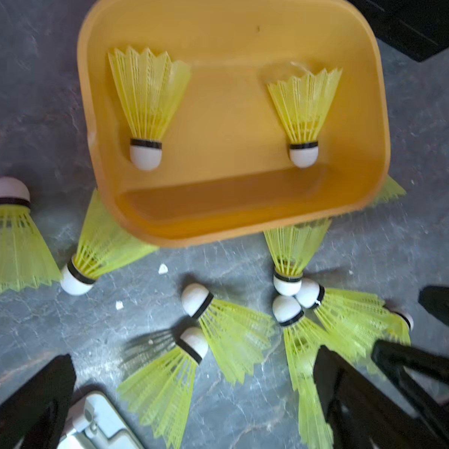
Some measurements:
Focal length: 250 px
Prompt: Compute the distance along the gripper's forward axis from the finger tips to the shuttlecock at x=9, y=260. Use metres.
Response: 0.08 m

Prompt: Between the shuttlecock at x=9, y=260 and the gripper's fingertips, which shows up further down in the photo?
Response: the gripper's fingertips

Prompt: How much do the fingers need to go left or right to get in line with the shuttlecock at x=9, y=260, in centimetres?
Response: 12 cm to the left

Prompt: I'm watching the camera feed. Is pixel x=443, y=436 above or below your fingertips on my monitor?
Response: below

